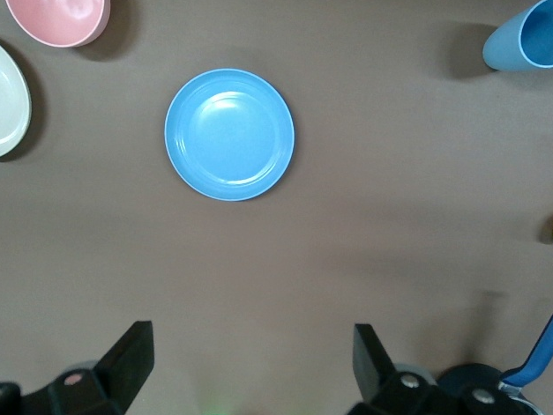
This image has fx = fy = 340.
The distance between the lens and the spot at pixel column 519, row 17 is 42.3 cm.
The z-distance from the camera to the spot at pixel column 369, row 341 is 12.9 cm.
Between the spot at pixel column 157, row 296 and the spot at pixel column 514, row 120, the nearer to the camera turns out to be the spot at pixel column 514, row 120.
From the viewpoint of this photo, the spot at pixel column 302, row 275 is 59.2 cm away.
Straight-line distance, the spot at pixel column 525, row 218 to the spot at pixel column 157, row 296: 64.2 cm.
Relative to the camera, the spot at pixel column 166, row 218 sits at a depth of 58.0 cm.
The camera sees the spot at pixel column 525, row 218 at a depth of 55.0 cm.
